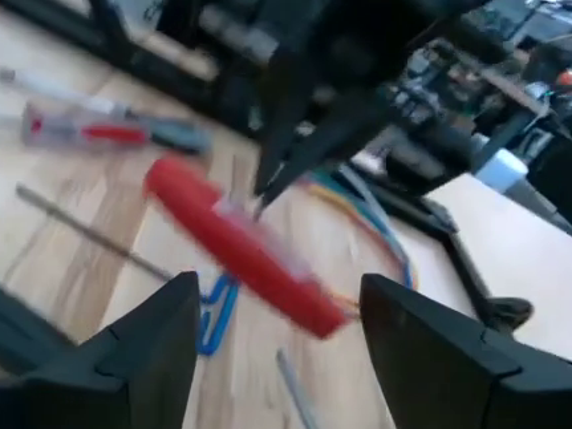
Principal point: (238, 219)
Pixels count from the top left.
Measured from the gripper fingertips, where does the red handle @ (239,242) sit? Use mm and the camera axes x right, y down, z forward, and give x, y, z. (-12, -12, 10)
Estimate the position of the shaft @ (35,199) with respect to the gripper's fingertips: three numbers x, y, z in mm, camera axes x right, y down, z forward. (-156, -32, 188)
